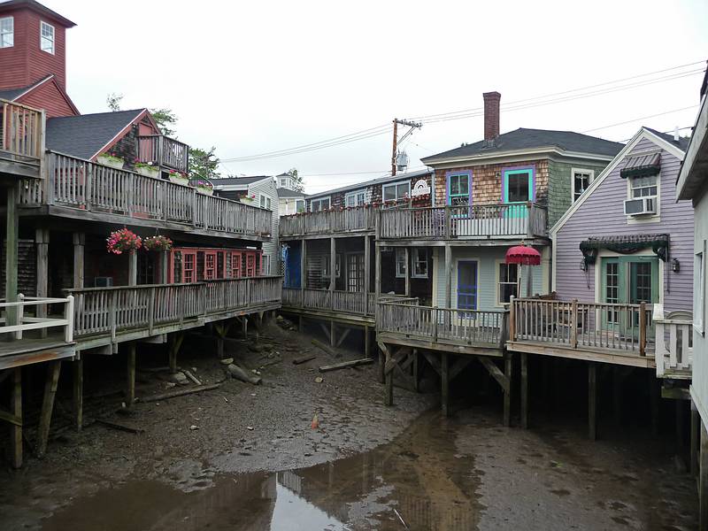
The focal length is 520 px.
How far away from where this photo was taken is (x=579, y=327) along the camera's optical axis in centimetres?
1509

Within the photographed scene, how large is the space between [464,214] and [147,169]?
411 inches

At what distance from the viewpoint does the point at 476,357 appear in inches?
632

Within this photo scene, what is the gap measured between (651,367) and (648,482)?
2576mm

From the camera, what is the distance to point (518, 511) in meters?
10.4

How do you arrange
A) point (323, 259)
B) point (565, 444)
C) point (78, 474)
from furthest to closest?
point (323, 259), point (565, 444), point (78, 474)

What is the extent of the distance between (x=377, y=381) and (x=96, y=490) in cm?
1064

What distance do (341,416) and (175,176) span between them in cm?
900

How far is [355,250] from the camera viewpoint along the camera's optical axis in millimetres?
26328

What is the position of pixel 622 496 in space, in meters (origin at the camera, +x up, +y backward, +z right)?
(-4.90, -11.00, 5.68)

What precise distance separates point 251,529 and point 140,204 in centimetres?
888

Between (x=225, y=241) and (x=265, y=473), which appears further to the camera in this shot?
(x=225, y=241)

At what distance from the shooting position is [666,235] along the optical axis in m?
14.6

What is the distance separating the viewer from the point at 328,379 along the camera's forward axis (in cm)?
1877

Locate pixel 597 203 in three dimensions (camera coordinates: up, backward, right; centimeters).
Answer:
(197, -1642, 770)

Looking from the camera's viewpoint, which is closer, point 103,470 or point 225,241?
point 103,470

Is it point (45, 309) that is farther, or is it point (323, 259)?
point (323, 259)

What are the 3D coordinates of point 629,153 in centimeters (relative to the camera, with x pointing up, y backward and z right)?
(337, -1566, 830)

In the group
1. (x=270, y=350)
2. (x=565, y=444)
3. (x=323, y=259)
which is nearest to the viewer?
(x=565, y=444)

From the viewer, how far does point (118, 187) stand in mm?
13297

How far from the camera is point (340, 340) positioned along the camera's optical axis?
22.3 metres

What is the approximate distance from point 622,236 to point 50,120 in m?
20.4

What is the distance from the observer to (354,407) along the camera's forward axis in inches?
648
